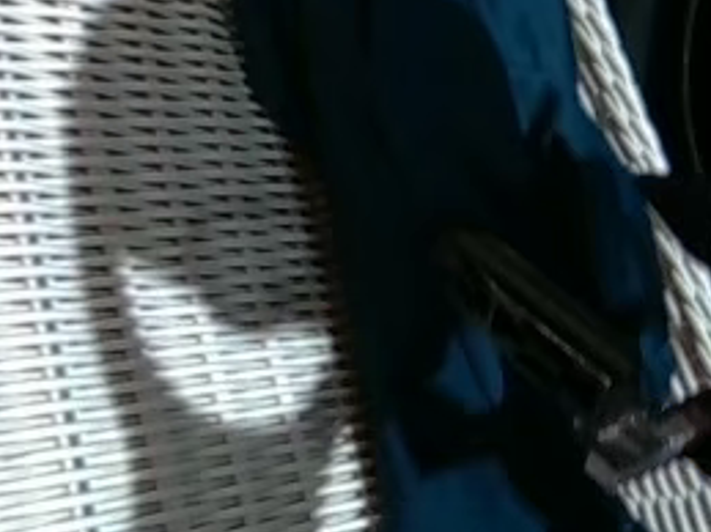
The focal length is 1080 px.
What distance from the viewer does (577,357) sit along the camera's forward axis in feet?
0.942

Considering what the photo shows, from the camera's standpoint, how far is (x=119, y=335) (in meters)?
0.268

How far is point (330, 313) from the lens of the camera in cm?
33.5

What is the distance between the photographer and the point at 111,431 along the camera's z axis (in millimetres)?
259

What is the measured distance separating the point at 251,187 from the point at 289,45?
0.045 m

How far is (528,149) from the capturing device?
12.83 inches

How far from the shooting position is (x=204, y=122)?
31.2 cm

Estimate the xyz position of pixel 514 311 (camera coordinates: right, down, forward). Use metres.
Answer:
(0.040, 0.011, 0.297)

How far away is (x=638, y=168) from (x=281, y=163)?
0.461 ft

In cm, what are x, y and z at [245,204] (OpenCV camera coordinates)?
(-3.2, -1.8, 31.7)

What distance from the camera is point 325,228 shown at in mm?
343

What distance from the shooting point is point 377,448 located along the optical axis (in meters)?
0.324

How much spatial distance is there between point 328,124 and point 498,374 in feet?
0.283

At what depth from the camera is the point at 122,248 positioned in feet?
0.903

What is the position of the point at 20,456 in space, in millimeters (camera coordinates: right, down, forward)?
(-74, 43, 238)

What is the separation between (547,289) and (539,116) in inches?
2.37

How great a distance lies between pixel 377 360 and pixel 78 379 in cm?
9.8

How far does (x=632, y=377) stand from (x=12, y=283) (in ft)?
0.497
